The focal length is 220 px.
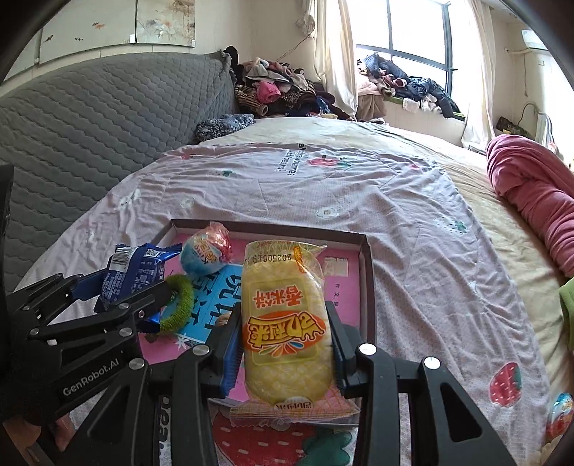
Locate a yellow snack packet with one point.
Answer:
(283, 323)

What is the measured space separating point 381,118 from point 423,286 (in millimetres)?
2206

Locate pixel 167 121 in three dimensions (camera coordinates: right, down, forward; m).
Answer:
(-0.547, -0.532, 0.825)

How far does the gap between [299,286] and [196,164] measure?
605 millimetres

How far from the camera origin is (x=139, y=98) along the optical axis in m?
0.644

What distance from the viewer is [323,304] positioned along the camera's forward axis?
0.097 m

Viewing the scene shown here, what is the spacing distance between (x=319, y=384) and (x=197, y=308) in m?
0.204

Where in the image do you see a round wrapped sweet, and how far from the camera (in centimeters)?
[208,251], 25.0 centimeters

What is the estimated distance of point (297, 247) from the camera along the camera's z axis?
4.87 inches

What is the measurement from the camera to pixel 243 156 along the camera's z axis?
24.22 inches

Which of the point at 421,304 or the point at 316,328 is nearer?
the point at 316,328

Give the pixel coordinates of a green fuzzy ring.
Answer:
(182, 303)

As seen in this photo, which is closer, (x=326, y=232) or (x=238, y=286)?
(x=238, y=286)

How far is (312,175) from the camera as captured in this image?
1.547 ft

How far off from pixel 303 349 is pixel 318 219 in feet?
0.923

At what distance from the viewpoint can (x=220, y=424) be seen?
13.3 centimetres

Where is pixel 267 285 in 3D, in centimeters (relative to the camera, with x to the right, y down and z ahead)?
(-0.9, 2.5, 10.4)

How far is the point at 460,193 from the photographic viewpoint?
0.458 meters

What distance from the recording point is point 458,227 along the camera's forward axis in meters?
0.329

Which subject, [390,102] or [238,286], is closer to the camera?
[238,286]
